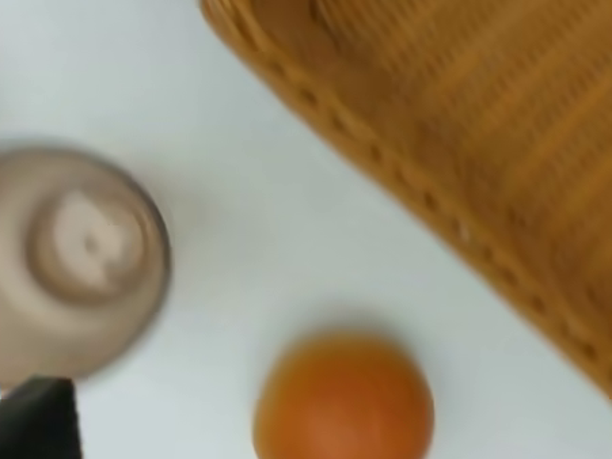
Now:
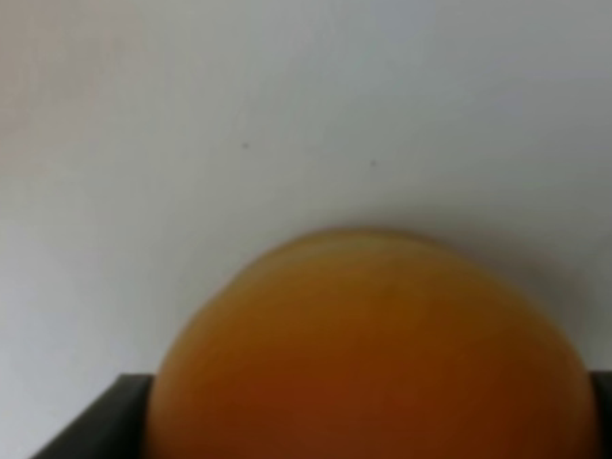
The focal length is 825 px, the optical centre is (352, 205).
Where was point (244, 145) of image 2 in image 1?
[283, 319]
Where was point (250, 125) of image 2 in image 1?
[287, 311]
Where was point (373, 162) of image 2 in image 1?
[334, 329]
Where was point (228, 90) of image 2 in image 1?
[280, 296]
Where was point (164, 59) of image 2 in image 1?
[257, 282]
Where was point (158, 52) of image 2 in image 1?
[254, 279]
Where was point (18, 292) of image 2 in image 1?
[179, 376]
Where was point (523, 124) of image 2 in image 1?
[393, 318]
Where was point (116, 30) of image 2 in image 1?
[239, 270]
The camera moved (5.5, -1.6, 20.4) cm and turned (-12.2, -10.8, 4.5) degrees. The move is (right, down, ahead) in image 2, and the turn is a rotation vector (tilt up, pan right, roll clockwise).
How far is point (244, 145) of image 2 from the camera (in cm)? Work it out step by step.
Same point in image 1: (283, 319)
Lens distortion: small
Without the rotation = (283, 319) rotated by (12.2, 10.8, -4.5) degrees = (442, 141)
Parallax in x = 442 - 244 = 198 px
Pixels from centre = 442 - 352 = 90 px
Depth = (focal length * move right - pixels from centre * move ahead) / parallax = (825 * 5.5 - 90 * 20.4) / 198 = (4537.5 - 1836) / 198 = 2701.5 / 198 = 13.6 cm
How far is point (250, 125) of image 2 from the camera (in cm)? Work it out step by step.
Same point in image 1: (287, 311)
Lens distortion: small
Without the rotation = (287, 311) rotated by (12.2, 10.8, -4.5) degrees = (445, 133)
Parallax in x = 445 - 250 = 195 px
Pixels from centre = 445 - 352 = 93 px
Depth = (focal length * move right - pixels from centre * move ahead) / parallax = (825 * 5.5 - 93 * 20.4) / 195 = (4537.5 - 1897.2) / 195 = 2640.3 / 195 = 13.5 cm
